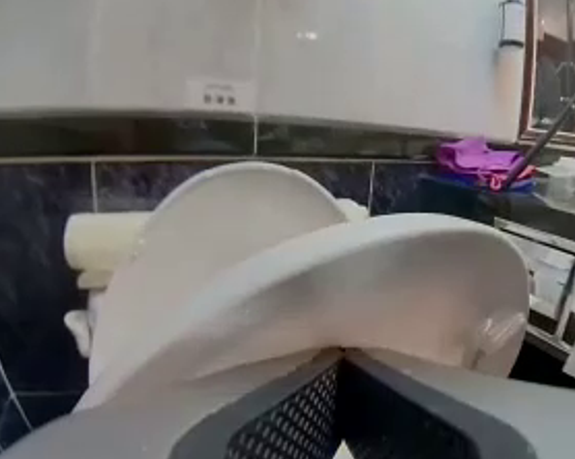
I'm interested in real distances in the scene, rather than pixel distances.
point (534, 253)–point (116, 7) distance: 70 cm
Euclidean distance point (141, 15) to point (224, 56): 13 cm
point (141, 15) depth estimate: 37 cm
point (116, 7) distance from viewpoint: 35 cm
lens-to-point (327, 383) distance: 10 cm
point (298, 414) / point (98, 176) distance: 45 cm
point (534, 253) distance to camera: 38 cm
